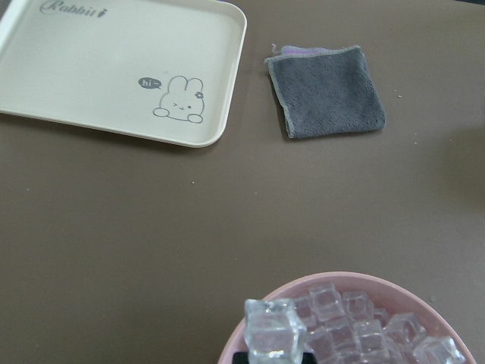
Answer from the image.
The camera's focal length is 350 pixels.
Prompt: Would you say the grey cloth near (323, 87) is wider than 6.8 centimeters? (yes/no)
Response: Yes

Prompt: How far away does the grey cloth near (323, 87) sit from the point where this was shot? Round it.
Response: Somewhere near 46 centimeters.

